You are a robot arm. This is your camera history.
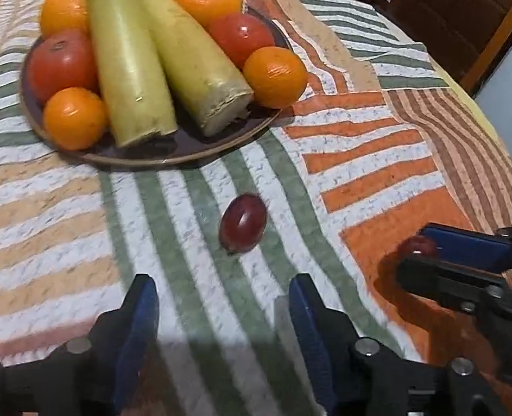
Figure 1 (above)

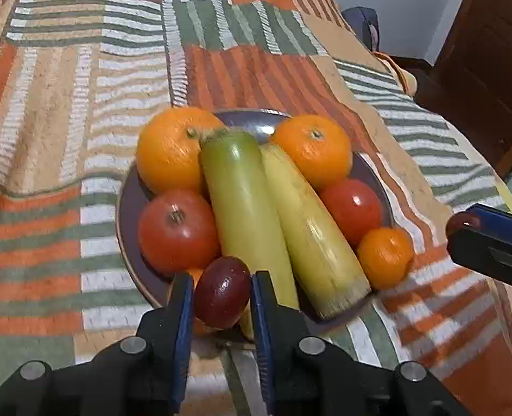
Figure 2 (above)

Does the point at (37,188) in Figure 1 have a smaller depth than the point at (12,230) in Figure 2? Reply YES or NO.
YES
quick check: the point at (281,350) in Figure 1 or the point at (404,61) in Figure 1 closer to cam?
the point at (281,350) in Figure 1
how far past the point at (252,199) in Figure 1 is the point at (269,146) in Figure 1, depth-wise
~0.030 metres
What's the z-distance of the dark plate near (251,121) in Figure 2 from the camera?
~0.269 metres
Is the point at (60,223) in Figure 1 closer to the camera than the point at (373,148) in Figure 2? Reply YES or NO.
YES
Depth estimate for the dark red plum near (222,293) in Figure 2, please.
~0.112 metres
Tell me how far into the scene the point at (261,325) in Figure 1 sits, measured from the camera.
~0.139 metres
